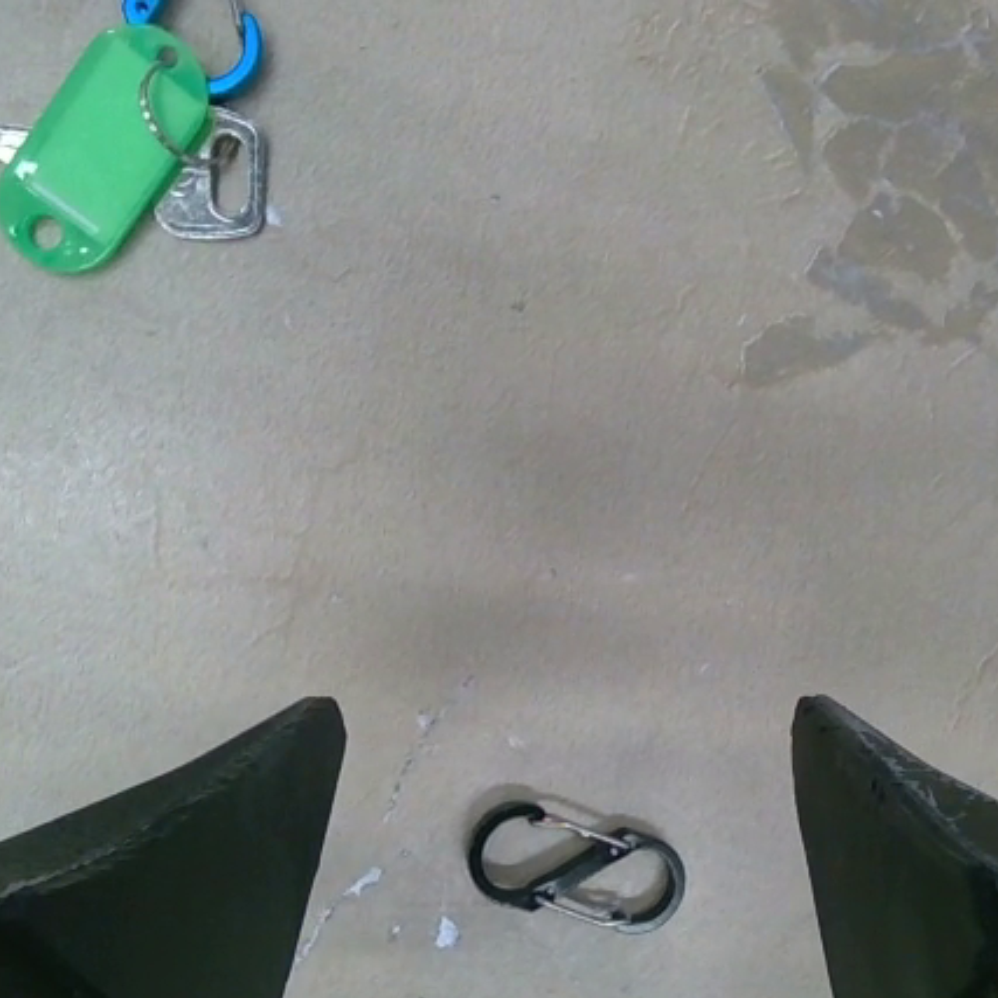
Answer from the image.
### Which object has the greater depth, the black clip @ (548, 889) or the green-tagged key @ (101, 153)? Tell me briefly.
Farther: the black clip

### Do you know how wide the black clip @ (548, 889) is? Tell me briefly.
Maybe 0.020 m.

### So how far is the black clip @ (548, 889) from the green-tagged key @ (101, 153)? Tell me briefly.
approx 0.170 m

